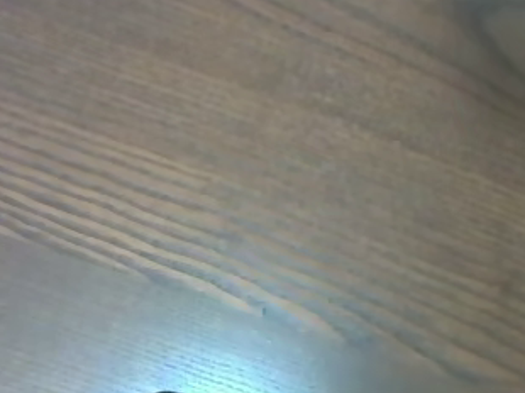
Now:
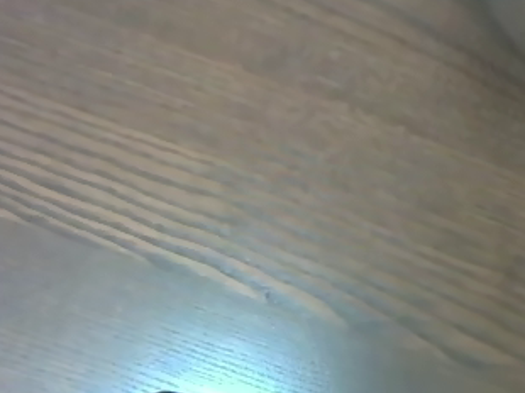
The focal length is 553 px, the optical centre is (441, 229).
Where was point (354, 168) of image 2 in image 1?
[350, 183]
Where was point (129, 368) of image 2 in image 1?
[125, 384]
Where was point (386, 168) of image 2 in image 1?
[382, 183]
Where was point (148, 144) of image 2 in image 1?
[145, 161]
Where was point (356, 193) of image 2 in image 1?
[352, 209]
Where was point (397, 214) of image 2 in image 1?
[392, 229]
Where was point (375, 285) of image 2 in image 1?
[371, 300]
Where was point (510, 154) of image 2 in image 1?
[505, 169]
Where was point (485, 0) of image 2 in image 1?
[479, 18]
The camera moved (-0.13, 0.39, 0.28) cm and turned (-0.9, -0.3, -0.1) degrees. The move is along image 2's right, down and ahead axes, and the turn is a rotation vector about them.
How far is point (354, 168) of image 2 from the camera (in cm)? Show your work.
Match in image 1: (350, 183)
Lens distortion: small
Without the rotation = (350, 183) rotated by (0.9, 0.3, 0.1) degrees = (353, 174)
Disparity in y = 174 - 168 = 6 px, too small to triangulate
Estimated depth ≈ 38.1 cm
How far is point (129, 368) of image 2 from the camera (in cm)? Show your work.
Match in image 1: (125, 384)
Lens distortion: small
Without the rotation = (125, 384) rotated by (0.9, 0.3, 0.1) degrees = (130, 374)
Disparity in y = 374 - 368 = 6 px, too small to triangulate
Estimated depth ≈ 35.6 cm
